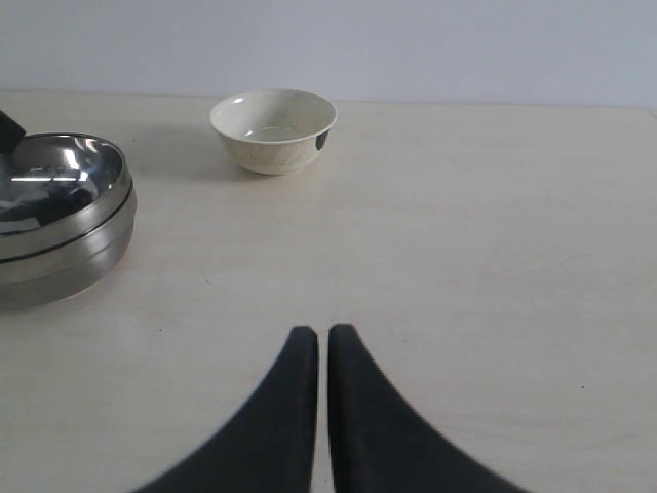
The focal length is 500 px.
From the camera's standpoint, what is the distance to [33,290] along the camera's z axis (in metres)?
0.333

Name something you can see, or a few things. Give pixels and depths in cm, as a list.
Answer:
- white bowl (273, 128): 56.1 cm

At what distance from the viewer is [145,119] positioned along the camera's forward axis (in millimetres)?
613

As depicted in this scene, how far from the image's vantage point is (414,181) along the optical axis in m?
0.499

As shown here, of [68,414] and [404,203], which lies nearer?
[68,414]

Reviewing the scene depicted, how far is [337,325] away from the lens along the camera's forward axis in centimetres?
33.3

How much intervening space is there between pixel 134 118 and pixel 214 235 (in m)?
0.271

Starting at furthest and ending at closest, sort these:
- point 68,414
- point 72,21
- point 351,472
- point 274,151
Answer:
1. point 72,21
2. point 274,151
3. point 68,414
4. point 351,472

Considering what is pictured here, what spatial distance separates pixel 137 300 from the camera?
0.359 metres

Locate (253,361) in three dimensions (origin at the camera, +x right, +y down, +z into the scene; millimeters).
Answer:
(-46, 85, 317)

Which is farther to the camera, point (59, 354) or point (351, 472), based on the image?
point (59, 354)

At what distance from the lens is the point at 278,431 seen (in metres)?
0.073

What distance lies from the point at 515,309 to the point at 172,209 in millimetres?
297

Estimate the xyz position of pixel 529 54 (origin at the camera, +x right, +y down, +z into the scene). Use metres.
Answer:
(0.244, -0.206, 0.617)

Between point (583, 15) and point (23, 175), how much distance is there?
1.965ft

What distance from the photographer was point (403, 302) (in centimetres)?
36.1

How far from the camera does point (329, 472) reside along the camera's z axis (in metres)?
0.262

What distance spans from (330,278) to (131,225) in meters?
0.149
